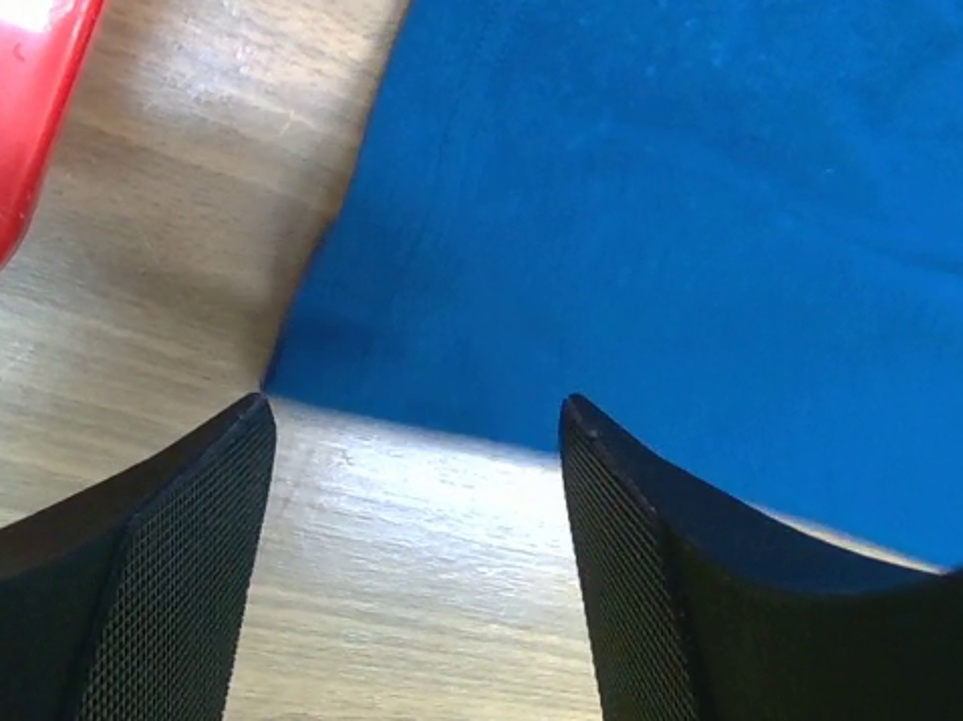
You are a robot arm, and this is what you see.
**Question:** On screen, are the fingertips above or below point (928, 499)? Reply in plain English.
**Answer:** In the photo, the fingertips are above point (928, 499).

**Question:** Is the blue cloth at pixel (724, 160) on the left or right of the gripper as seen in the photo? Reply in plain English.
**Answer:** Easy: right.

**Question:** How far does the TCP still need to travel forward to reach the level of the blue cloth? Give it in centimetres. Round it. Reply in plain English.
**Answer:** Approximately 9 cm.

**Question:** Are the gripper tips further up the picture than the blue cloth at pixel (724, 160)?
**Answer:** No.

